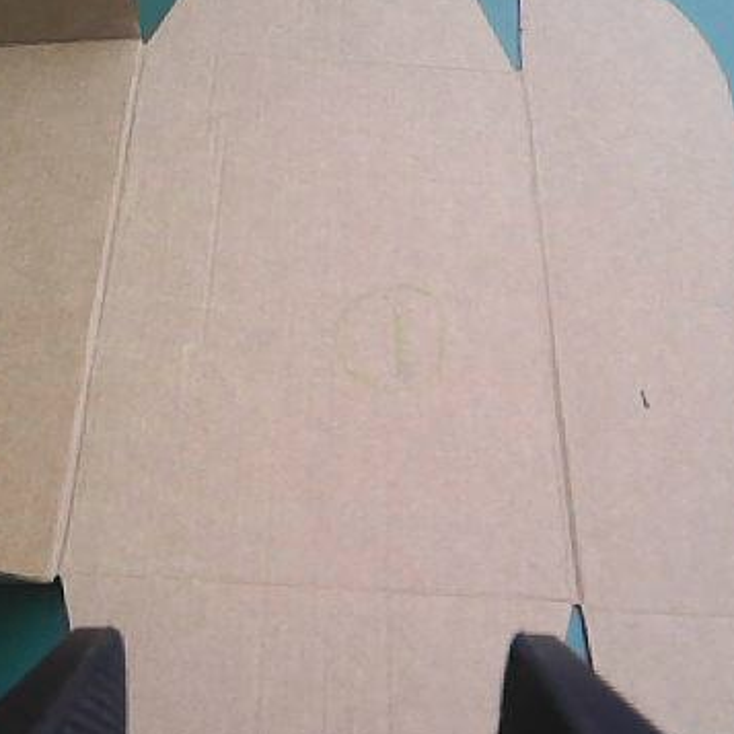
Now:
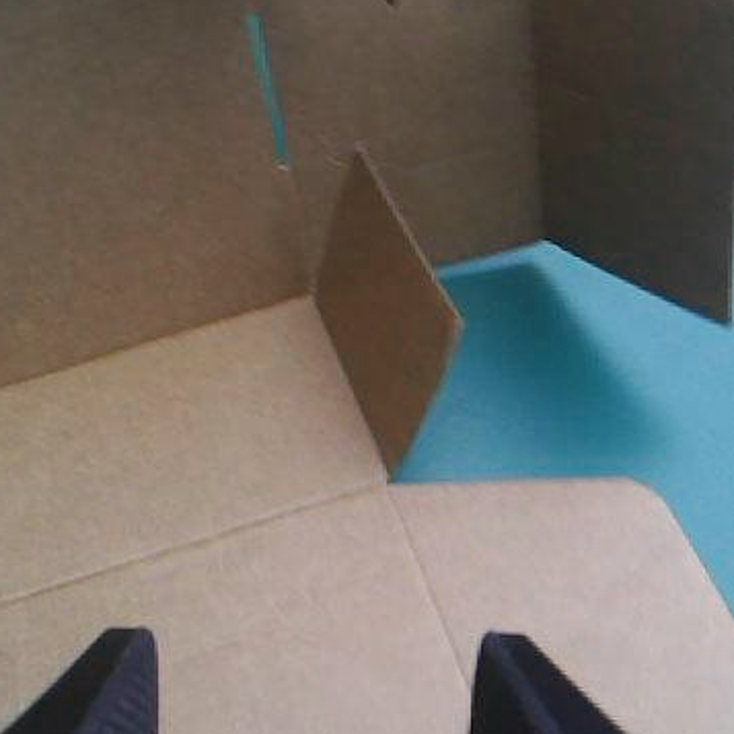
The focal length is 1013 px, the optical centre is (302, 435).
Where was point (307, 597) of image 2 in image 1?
[136, 497]
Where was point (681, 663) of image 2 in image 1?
[500, 532]
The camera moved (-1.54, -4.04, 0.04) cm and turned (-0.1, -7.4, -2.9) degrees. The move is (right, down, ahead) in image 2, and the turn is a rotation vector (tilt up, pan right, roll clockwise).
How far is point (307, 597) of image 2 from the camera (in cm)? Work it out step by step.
In image 1: (136, 497)
Lens distortion: small
Without the rotation = (136, 497) rotated by (0.1, 7.4, 2.9) degrees = (265, 489)
Shift in y = 489 − 597 = -108 px
Pixels from centre = 489 − 435 = 54 px
Depth = (focal length × move down − pixels from centre × move ahead) ÷ shift = (1013 × (-4.04) − 54 × 0.04) ÷ (-108) = (-4092.52 − 2.16) ÷ (-108) = -4094.68 ÷ (-108) = 37.9 cm
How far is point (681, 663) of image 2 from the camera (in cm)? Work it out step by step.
In image 1: (500, 532)
Lens distortion: small
Without the rotation = (500, 532) rotated by (0.1, 7.4, 2.9) degrees = (635, 547)
Shift in y = 547 − 663 = -116 px
Pixels from centre = 547 − 435 = 112 px
Depth = (focal length × move down − pixels from centre × move ahead) ÷ shift = (1013 × (-4.04) − 112 × 0.04) ÷ (-116) = (-4092.52 − 4.48) ÷ (-116) = -4097 ÷ (-116) = 35.3 cm
